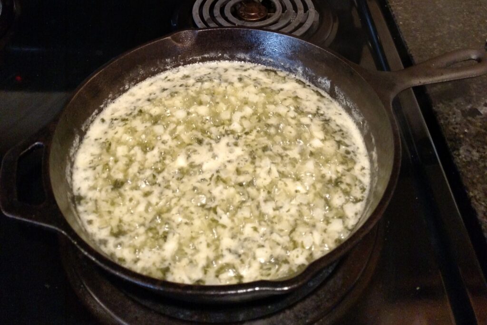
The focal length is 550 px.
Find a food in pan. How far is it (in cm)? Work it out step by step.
Position in the image: (220, 176)
Endpoints: (74, 183), (369, 166)
Apparent span = sqrt((369 - 74)**2 + (183 - 166)**2) = 295 px
True span ~ 26.0 cm
Depth = focal length * true span / apparent span = 550 * 26.0 / 295 = 48.5 cm
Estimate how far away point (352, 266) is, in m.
0.44
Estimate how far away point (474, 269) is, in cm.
43.9
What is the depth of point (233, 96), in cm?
55.1
